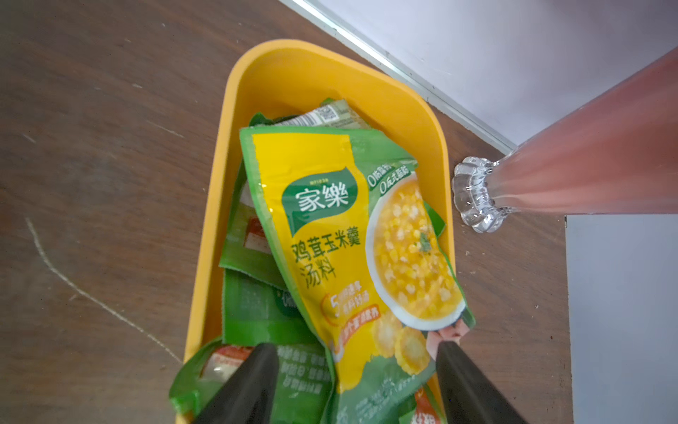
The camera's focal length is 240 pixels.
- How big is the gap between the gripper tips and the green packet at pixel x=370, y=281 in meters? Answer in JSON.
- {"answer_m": 0.045}
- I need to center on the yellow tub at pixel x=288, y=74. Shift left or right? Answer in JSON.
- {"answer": "left"}
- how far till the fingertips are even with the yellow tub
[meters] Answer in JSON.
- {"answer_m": 0.129}
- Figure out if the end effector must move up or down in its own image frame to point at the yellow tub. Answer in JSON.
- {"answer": "up"}
